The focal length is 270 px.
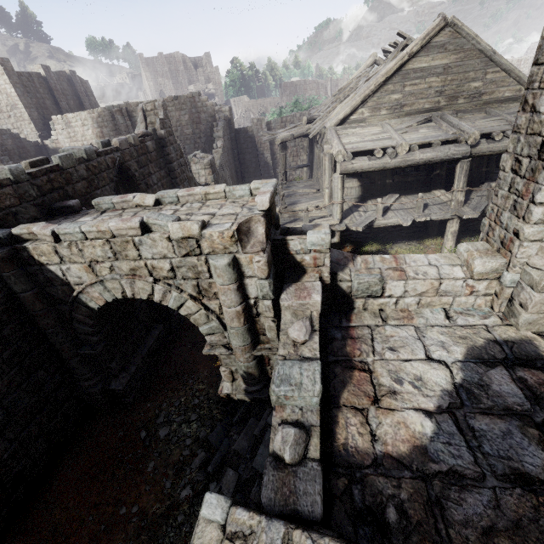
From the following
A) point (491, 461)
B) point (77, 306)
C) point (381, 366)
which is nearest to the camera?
point (491, 461)

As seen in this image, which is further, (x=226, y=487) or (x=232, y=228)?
(x=226, y=487)

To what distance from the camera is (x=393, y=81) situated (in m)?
10.8

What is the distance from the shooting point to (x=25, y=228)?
17.3ft

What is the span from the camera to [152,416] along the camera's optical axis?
7086 mm

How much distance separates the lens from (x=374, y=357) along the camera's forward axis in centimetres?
525

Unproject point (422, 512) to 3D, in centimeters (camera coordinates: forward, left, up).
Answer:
(329, -183, -291)

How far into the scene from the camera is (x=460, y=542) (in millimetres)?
3039

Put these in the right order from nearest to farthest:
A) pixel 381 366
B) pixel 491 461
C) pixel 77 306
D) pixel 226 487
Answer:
1. pixel 491 461
2. pixel 381 366
3. pixel 226 487
4. pixel 77 306

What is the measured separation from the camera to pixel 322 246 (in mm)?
5367

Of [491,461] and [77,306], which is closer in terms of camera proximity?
[491,461]

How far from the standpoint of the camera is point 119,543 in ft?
16.2

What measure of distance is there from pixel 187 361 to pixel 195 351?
0.43 m

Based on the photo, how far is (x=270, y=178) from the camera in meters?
29.4

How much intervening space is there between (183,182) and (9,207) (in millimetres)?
8917

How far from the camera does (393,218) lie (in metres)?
10.7

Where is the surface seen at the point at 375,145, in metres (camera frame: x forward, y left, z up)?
(10.01, -3.80, 4.64)

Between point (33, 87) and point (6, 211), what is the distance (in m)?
33.8

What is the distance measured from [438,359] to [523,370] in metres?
1.27

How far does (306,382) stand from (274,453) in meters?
1.05

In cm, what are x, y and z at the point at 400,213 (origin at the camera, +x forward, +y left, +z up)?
(1090, -516, 233)

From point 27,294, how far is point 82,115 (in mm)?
28828

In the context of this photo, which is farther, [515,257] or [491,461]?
[515,257]
